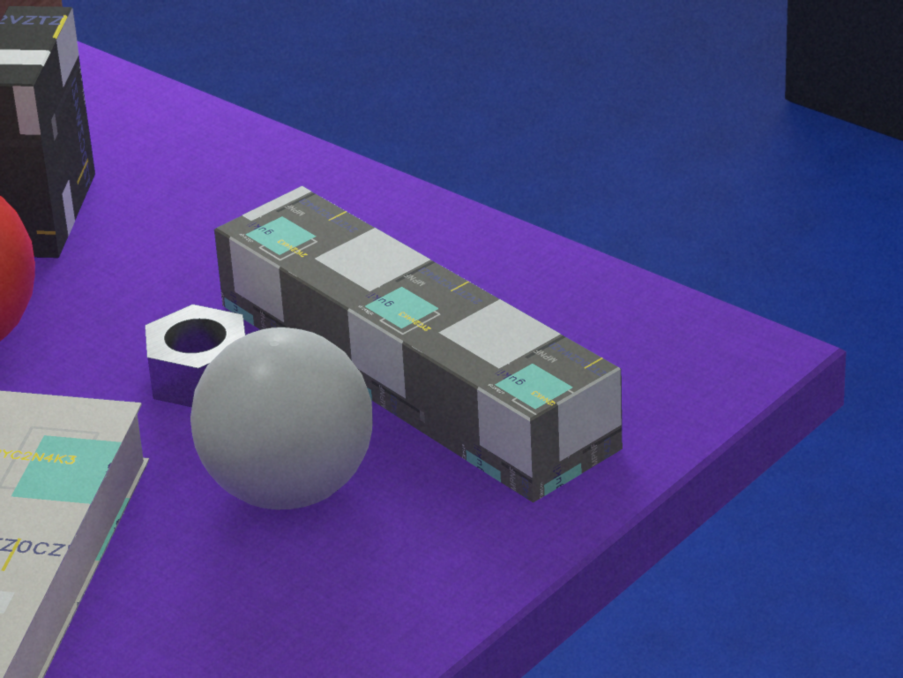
Query: How far does the ball at (281, 418) sit from pixel (426, 175) in cm? Answer in JSON.
Result: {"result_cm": 164.4}
Query: What's the depth to pixel (752, 61) in cm? Answer in JSON.
Result: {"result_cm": 275.8}
Query: Where along the depth axis is the nut at (187, 349), counting from the camera in cm? Answer in JSON.
Result: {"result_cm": 109.2}
Query: Does the box at (43, 124) lie beyond 70 cm of the camera? Answer in JSON.
Result: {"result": true}
Query: Could you tell me how far apart the nut at (187, 349) and the box at (43, 124) really are in cm? Answer in JSON.
Result: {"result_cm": 12.0}
Query: What's farther from the viewpoint: pixel (767, 172) or pixel (472, 458)? Answer in JSON.
Result: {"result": "pixel (767, 172)"}
